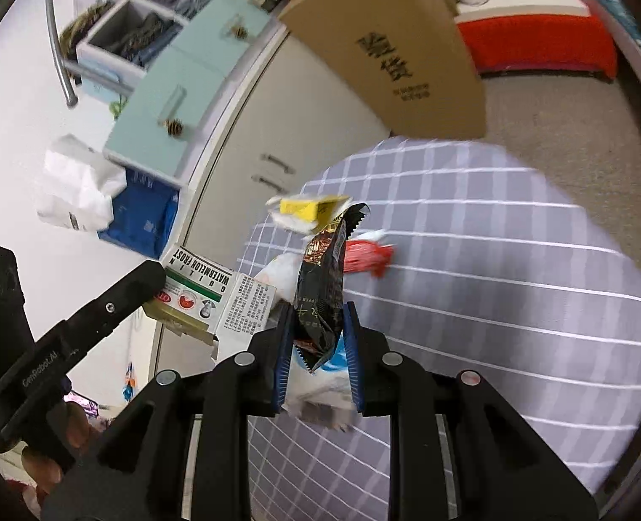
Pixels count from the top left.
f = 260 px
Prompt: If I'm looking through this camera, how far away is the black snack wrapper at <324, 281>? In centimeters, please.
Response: Approximately 12.4 cm

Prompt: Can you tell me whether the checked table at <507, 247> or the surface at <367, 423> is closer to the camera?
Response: The checked table at <507, 247>

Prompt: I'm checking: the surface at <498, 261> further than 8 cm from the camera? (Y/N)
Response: Y

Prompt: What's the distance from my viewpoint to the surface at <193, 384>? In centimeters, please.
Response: Approximately 6.9 cm

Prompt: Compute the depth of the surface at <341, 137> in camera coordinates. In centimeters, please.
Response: Approximately 91.6 cm

